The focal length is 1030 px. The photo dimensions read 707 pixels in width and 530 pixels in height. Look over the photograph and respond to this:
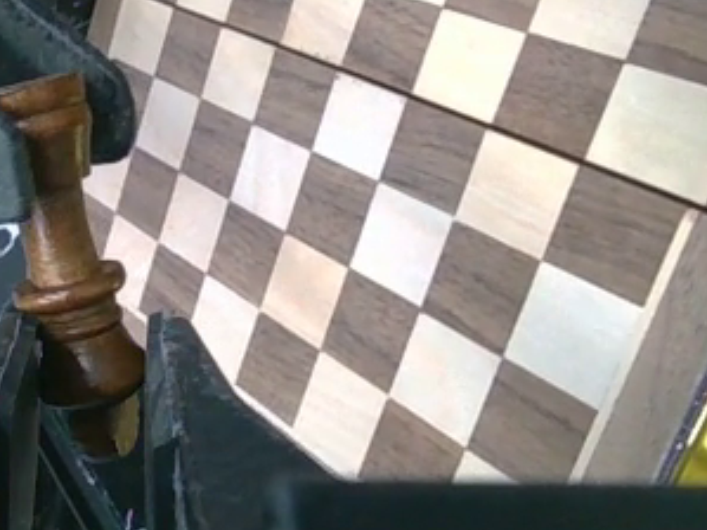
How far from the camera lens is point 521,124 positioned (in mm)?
304

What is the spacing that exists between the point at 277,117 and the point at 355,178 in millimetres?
42

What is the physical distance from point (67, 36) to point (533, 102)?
0.593ft

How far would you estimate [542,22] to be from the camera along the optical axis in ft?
0.986

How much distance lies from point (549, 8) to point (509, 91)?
0.025 metres

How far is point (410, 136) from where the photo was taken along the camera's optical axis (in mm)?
328

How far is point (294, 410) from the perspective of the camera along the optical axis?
35.6 cm

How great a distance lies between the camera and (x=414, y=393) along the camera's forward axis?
32.5cm

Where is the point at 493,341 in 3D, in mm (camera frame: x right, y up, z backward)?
(38, -22, -309)

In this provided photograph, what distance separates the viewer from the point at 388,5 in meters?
0.333

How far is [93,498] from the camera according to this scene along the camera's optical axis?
0.468 meters

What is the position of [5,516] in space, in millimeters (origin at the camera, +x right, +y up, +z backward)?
(-33, -24, -94)

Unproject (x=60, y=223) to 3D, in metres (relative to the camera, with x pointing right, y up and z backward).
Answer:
(-0.040, 0.006, -0.137)

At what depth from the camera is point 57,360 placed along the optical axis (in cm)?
14.1

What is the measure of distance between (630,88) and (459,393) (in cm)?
9.8

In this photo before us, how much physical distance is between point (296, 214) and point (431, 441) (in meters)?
0.089

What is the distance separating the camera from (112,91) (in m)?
0.147
